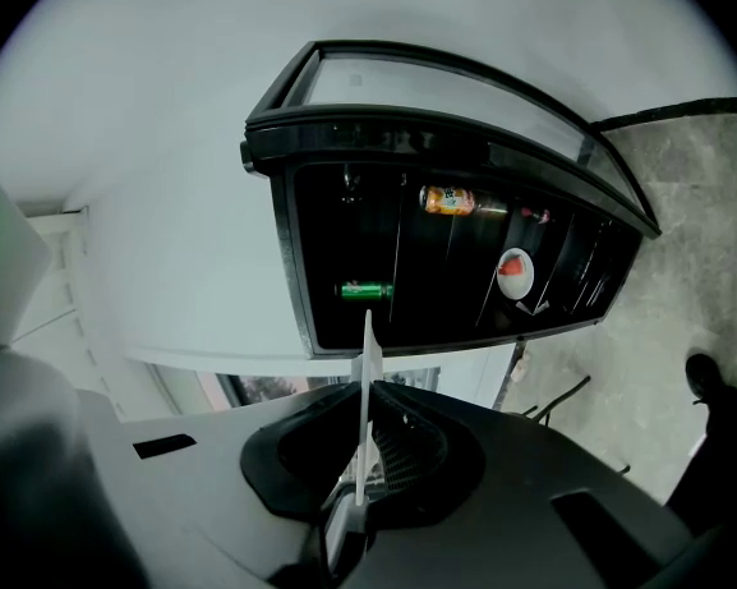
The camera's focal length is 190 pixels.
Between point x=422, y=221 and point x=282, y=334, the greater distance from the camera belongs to point x=282, y=334.
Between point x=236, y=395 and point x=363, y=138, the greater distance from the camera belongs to point x=236, y=395.
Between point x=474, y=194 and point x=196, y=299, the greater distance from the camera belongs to point x=196, y=299.
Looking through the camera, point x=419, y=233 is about 495 mm away.
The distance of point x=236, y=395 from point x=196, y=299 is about 879 mm.
